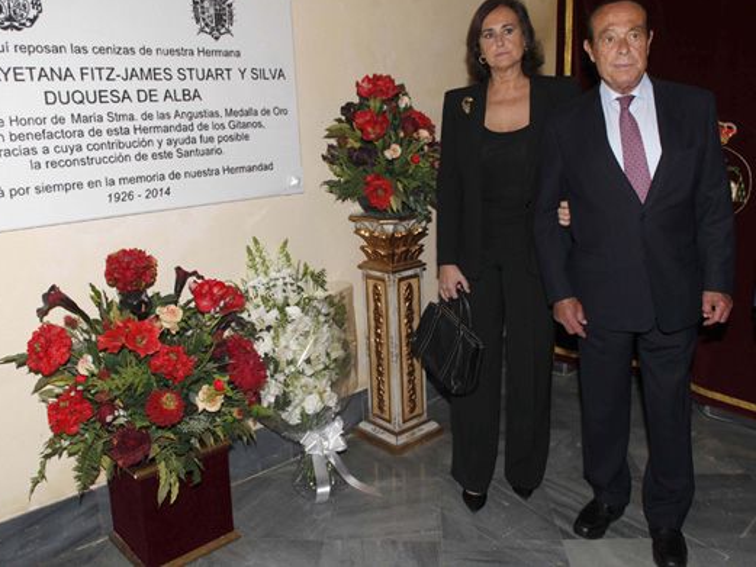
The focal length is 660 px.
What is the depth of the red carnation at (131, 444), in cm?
191.7
